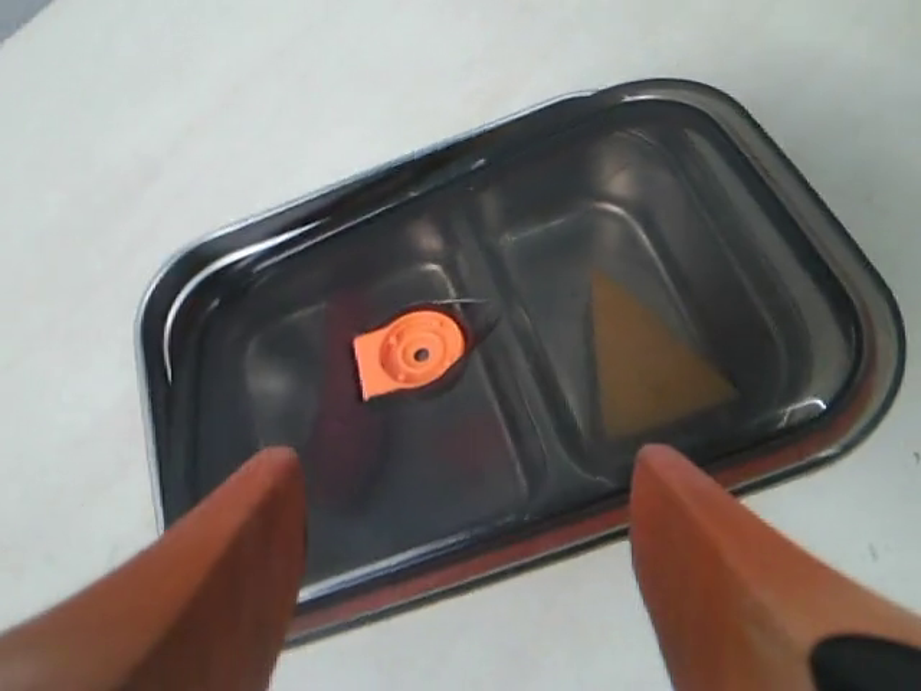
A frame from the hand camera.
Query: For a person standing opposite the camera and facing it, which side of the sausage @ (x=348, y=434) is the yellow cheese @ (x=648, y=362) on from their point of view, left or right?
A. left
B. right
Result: A. left
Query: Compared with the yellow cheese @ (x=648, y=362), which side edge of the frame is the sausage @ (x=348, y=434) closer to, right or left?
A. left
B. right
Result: A. left
